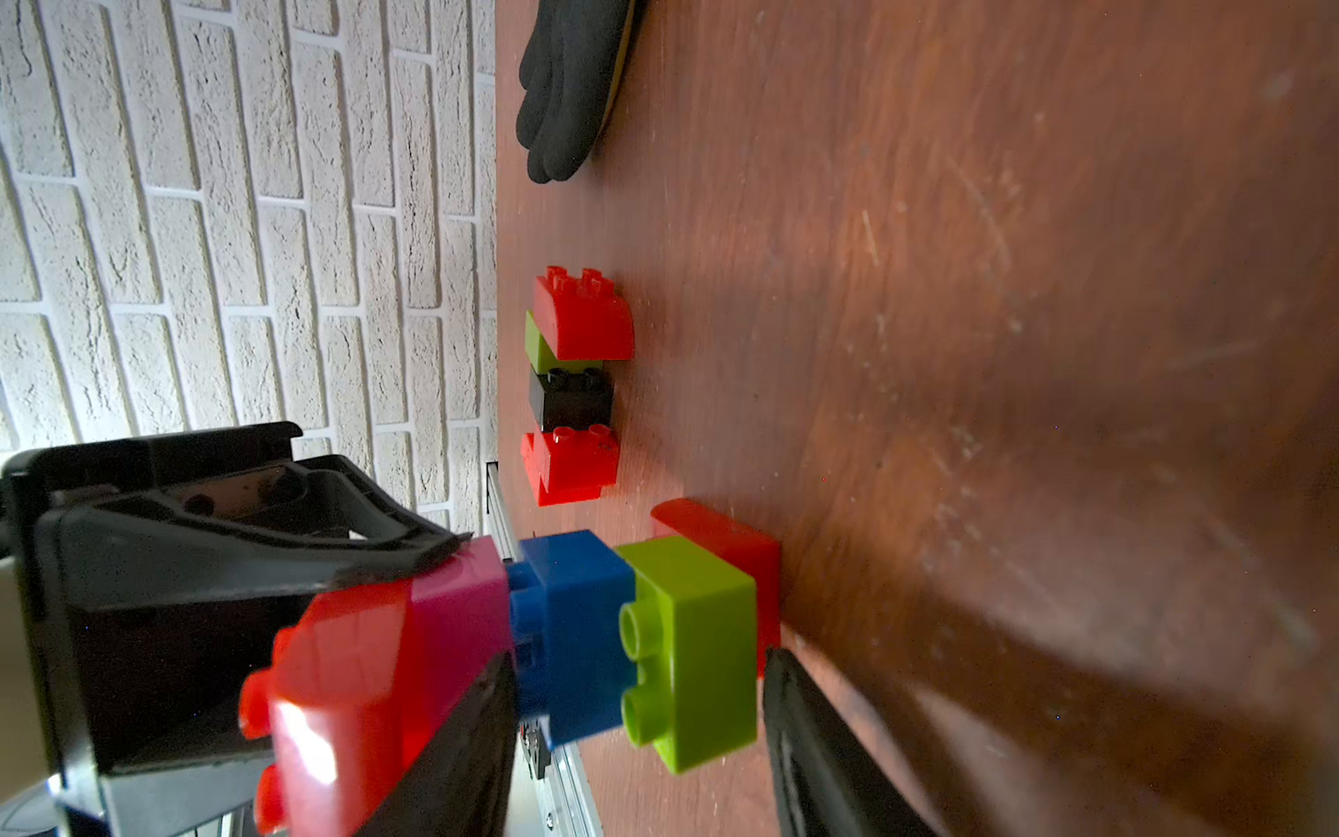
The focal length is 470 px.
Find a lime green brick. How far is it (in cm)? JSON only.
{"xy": [690, 620], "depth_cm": 8.9}
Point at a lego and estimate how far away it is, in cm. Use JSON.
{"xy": [574, 582], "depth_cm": 9.6}
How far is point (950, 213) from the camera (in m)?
0.069
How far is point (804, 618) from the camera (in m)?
0.104
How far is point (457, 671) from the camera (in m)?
0.099
